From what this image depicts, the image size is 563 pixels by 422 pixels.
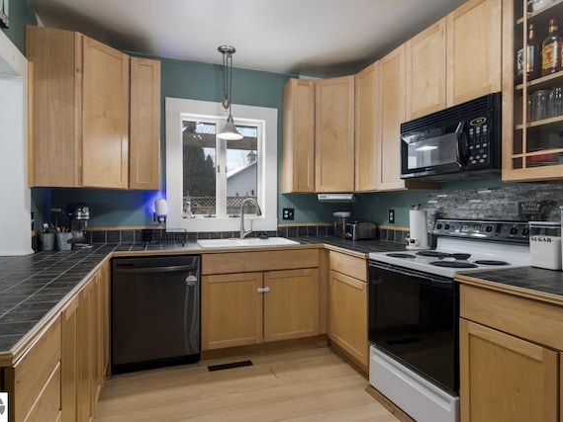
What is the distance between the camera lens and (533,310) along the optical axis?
1259 mm

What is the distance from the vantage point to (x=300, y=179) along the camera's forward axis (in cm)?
314

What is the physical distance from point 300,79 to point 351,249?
169cm

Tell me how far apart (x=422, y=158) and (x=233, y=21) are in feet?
5.25

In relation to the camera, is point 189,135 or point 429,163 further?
point 189,135

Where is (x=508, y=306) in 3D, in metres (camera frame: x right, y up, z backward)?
(0.89, -0.37, -1.35)

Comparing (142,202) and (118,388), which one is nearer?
(118,388)

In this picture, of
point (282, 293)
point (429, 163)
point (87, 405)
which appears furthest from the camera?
point (282, 293)

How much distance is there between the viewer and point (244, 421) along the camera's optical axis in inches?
76.8

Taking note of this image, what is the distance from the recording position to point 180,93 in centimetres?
312

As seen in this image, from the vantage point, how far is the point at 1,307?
1.08 m

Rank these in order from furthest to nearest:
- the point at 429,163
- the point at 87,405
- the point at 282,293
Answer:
the point at 282,293, the point at 429,163, the point at 87,405

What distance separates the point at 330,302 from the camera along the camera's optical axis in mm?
2856

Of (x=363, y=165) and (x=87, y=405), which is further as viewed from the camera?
(x=363, y=165)

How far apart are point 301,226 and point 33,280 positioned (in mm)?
2348

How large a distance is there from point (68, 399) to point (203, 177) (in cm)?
220

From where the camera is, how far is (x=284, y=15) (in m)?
2.40

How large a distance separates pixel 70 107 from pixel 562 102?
2.75 metres

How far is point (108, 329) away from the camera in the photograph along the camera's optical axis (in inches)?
93.4

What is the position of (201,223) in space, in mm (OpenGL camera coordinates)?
(-707, -114, -3156)

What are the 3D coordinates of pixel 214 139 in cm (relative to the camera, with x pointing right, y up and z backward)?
(-62, 66, -330)

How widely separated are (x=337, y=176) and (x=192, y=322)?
168 cm

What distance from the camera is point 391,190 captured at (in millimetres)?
2576
